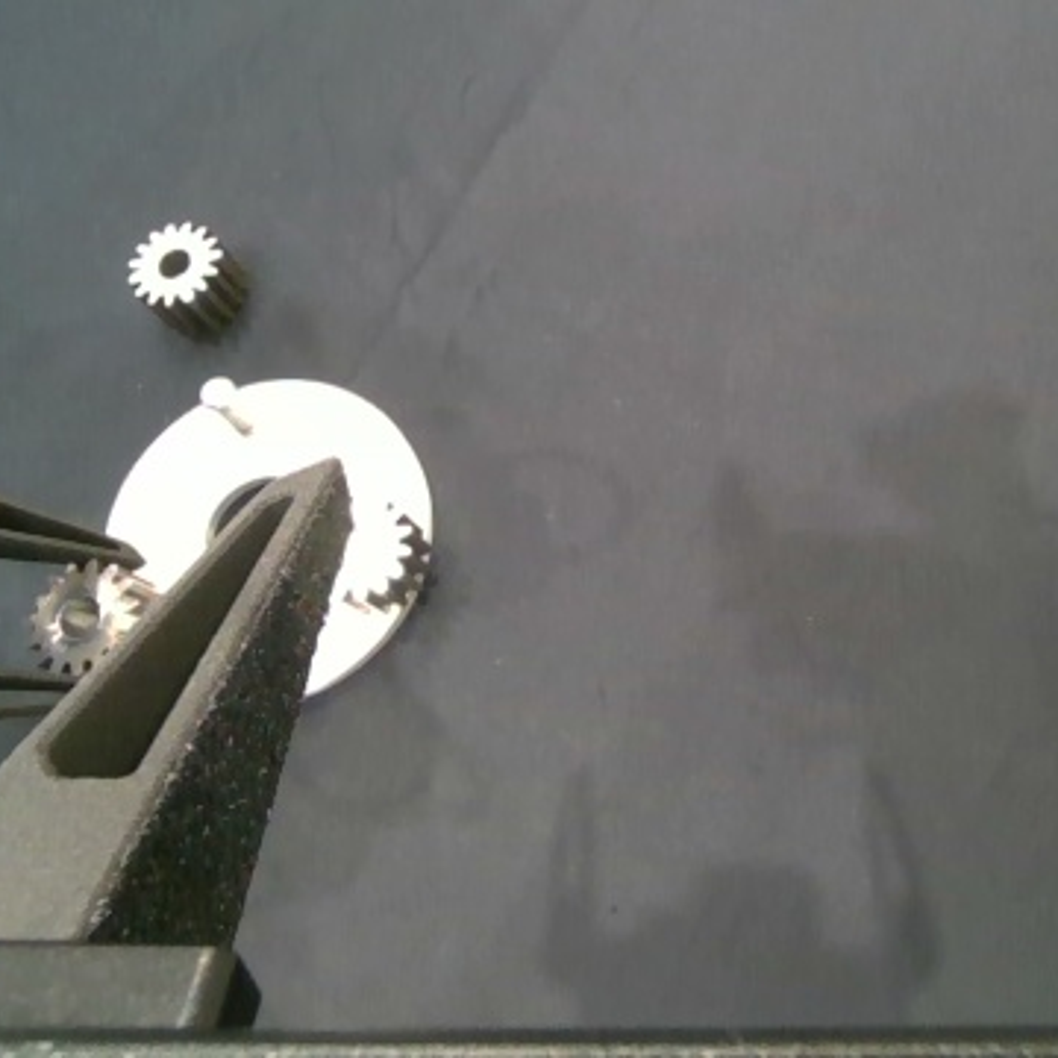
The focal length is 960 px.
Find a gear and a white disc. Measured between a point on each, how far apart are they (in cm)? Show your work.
Gear: pixel (183, 268), depth: about 43.2 cm
White disc: pixel (268, 427), depth: about 40.6 cm
Gap in the image plane: about 9.0 cm
Depth gap = 43.2 - 40.6 = 2.6 cm
Distance = sqrt(gap in the image plane^2 + depth gap^2) = sqrt(9.0^2 + 2.6^2) = 9.4 cm
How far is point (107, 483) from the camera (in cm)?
41.7
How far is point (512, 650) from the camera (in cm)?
37.3
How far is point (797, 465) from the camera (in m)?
0.384
